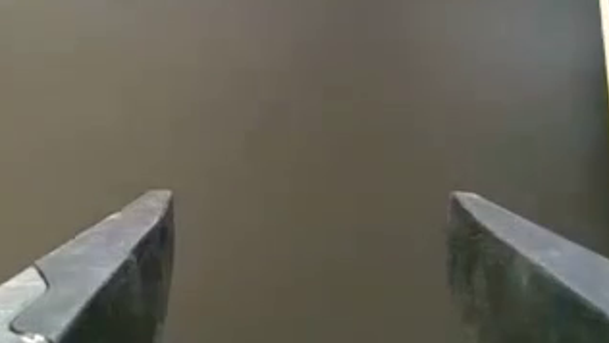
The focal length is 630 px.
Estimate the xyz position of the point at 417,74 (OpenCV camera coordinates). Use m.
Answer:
(0.053, -0.047, 0.302)

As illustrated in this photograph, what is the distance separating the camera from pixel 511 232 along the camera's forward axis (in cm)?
9.1

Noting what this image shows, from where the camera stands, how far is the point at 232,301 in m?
0.255

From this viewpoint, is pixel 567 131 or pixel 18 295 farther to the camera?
pixel 567 131

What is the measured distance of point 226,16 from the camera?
27.4cm

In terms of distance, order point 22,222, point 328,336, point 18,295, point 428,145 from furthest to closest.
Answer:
point 428,145 > point 328,336 > point 22,222 > point 18,295

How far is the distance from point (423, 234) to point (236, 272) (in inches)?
3.42

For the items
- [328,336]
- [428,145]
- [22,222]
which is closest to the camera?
[22,222]

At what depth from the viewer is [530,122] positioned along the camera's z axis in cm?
31.9

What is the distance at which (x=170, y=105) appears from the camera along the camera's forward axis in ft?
0.852

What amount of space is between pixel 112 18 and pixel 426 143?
153 millimetres

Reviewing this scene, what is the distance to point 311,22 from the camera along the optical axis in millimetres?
288

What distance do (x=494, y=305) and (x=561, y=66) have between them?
274mm

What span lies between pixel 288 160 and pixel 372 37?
7.5 centimetres

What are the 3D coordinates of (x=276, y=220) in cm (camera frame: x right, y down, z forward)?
(-1.3, 2.0, 26.7)

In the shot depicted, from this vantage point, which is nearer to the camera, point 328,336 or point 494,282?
point 494,282

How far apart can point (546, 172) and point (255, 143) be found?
146 millimetres

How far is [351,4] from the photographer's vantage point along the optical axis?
11.64 inches

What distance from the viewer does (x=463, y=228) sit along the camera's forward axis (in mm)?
94

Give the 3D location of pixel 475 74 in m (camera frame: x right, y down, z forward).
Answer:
(0.082, -0.048, 0.313)

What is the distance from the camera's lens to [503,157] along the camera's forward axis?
31.0 centimetres

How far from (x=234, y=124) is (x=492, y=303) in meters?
0.193

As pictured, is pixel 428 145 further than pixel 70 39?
Yes
